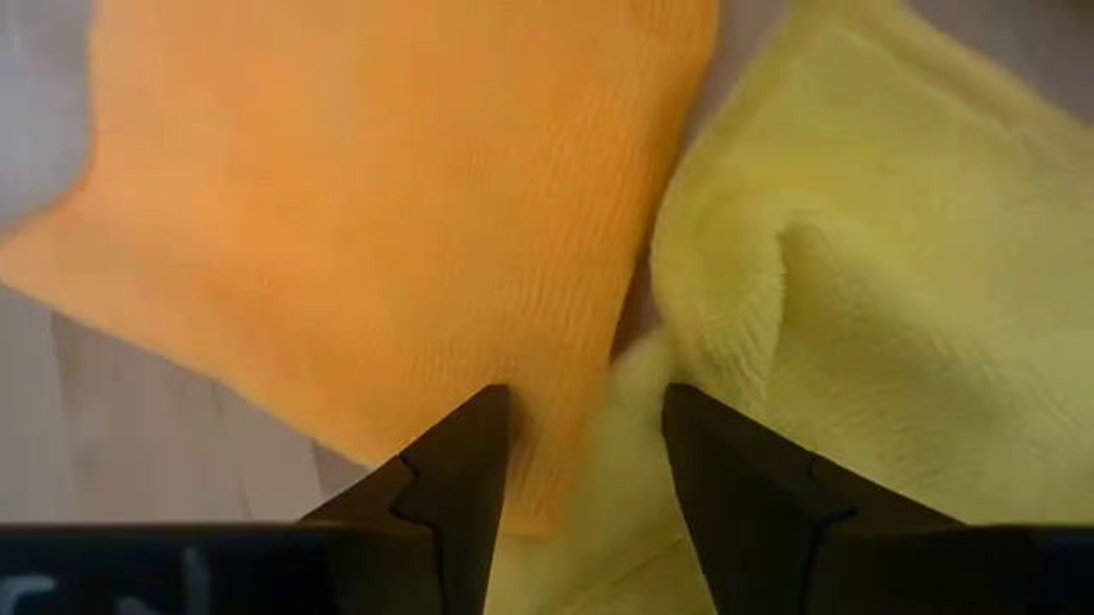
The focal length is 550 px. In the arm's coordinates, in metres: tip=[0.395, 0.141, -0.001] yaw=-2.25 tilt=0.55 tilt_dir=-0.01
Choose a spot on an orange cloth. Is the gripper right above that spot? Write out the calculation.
Orange cloth: pixel (378, 205)
Spot straight below the gripper: (596, 405)
Gap right in the image ≈ -0.053 m
Gap up in the image ≈ 0.046 m
Image right, in the arm's axes = (cos(yaw), sin(yaw)) = (cos(-2.25), sin(-2.25)) = (-0.628, -0.778)
Image up, in the arm's axes = (-sin(yaw), cos(yaw)) = (0.778, -0.628)
Move = gap right × image right + gap up × image up = -0.053 × (-0.628, -0.778) + 0.046 × (0.778, -0.628) = (0.069, 0.012) m
Target = tip + move = (0.395, 0.141) + (0.069, 0.012) = (0.464, 0.153) m
Length of the move = √(0.069² + 0.012²) = 0.070 m
Lined up (within 0.02 m)? 0.070 ≥ 0.02, so no
